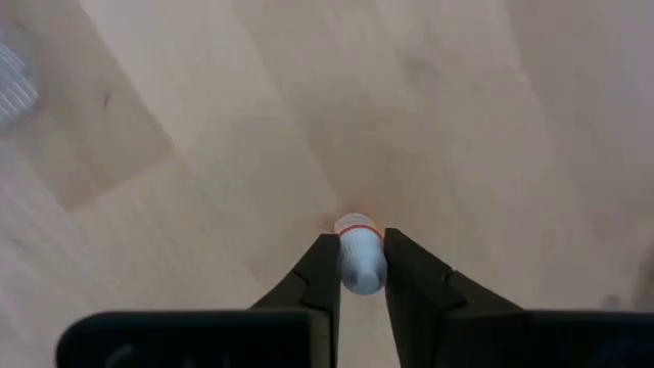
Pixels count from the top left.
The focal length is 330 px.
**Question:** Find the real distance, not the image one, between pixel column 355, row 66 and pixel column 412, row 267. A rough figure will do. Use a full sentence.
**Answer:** The 3D distance between pixel column 355, row 66 and pixel column 412, row 267 comes to 0.09 m.

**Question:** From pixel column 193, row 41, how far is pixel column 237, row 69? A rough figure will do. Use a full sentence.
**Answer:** The straight-line distance between pixel column 193, row 41 and pixel column 237, row 69 is 0.02 m.

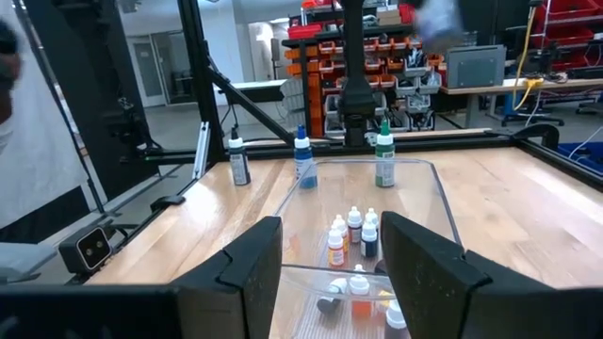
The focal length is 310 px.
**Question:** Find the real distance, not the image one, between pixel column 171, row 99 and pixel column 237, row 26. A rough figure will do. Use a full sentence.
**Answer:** The 3D distance between pixel column 171, row 99 and pixel column 237, row 26 comes to 1.30 m.

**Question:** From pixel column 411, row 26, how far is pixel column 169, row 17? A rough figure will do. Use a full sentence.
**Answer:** The straight-line distance between pixel column 411, row 26 and pixel column 169, row 17 is 3.15 m.

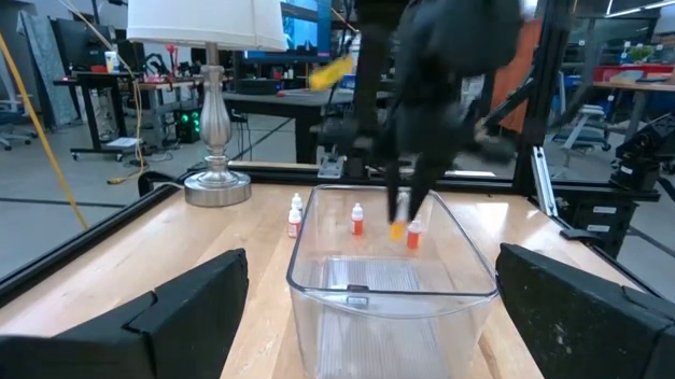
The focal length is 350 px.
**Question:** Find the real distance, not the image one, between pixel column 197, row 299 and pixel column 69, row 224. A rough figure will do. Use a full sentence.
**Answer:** The 3D distance between pixel column 197, row 299 and pixel column 69, row 224 comes to 3.06 m.

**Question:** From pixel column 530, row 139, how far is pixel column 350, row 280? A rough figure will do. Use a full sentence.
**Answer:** The straight-line distance between pixel column 530, row 139 and pixel column 350, row 280 is 0.50 m.

